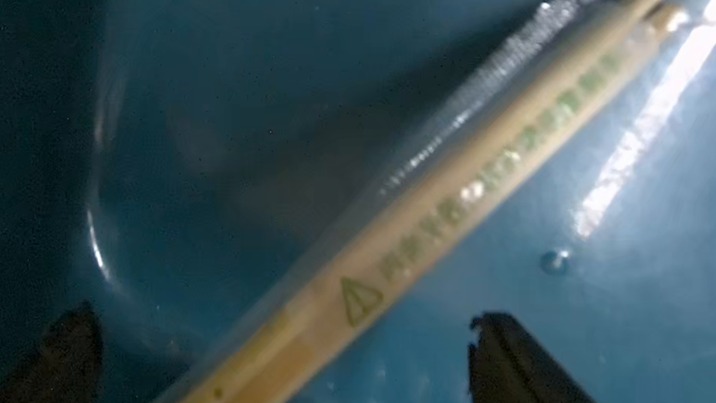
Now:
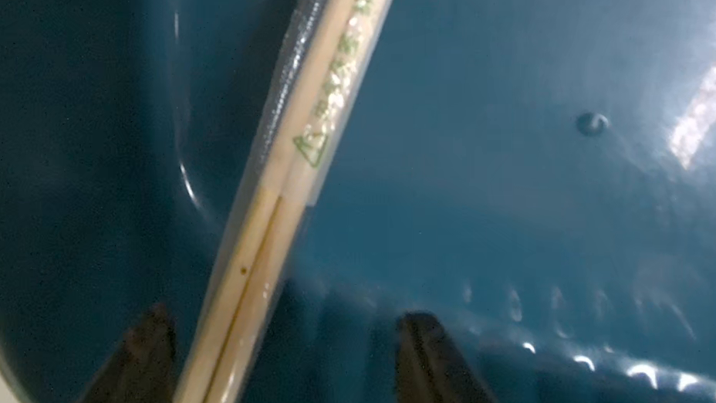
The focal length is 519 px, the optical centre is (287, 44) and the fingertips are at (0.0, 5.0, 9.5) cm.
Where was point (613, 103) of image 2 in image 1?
[581, 248]
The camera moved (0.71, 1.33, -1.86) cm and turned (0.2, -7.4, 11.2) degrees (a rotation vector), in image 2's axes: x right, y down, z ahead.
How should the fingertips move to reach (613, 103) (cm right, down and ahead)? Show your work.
Match in image 1: (581, 248)
Lens distortion: small
Corrected for the turn = (581, 248) rotated by (-0.2, 7.4, -11.2) degrees = (716, 196)
Parallax in x = 716 - 613 = 103 px
Pixels from centre = 716 - 287 = 429 px
Depth = (focal length * move right - pixels from centre * move ahead) / parallax = (519 * 0.71 - 429 * (-1.86)) / 103 = (368.49 - (-797.94)) / 103 = 1166.43 / 103 = 11.3 cm
Right of the camera = (x - centre x) * depth / focal length = (613 - 287) * 11.3 / 519 = 7.1 cm
Down from the camera = (y - centre y) * depth / focal length = (103 - 44) * 11.3 / 519 = 1.3 cm
Offset = (right, down, depth) - fingertips = (7.1, 1.3, 11.3) - (0.0, 5.0, 9.5) = (7.1, -3.7, 1.8) cm
Between the fingers? no
